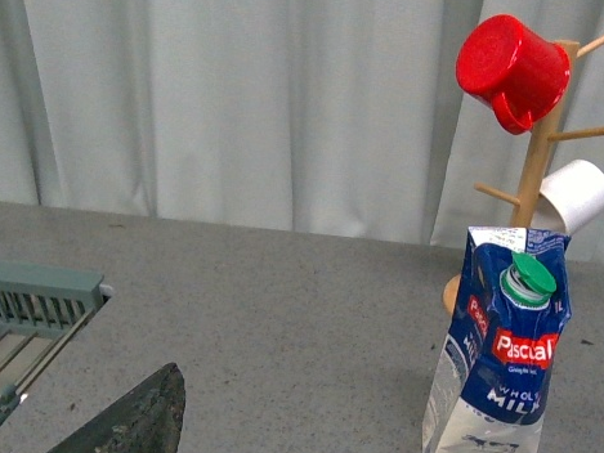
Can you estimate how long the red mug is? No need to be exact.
9 cm
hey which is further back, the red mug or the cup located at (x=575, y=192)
The cup
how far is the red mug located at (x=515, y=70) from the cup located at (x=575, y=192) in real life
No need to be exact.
17 cm
